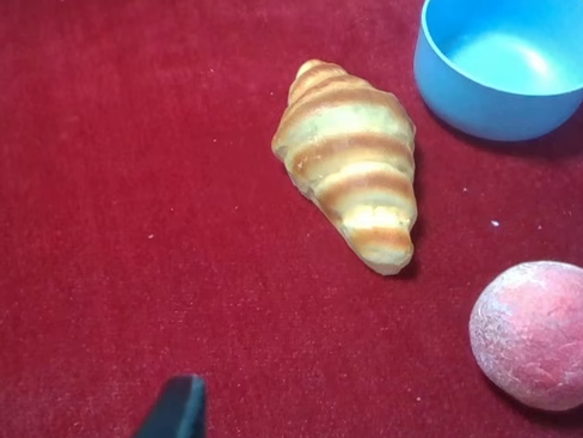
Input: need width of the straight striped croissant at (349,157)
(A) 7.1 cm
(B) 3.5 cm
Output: A
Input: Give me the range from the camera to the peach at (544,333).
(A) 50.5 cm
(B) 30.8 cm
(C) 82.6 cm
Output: B
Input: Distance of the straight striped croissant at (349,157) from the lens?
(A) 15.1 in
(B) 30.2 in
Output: A
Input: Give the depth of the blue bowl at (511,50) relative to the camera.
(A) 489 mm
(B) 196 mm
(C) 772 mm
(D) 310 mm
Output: A
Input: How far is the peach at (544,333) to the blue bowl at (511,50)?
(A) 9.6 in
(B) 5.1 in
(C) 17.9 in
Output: A
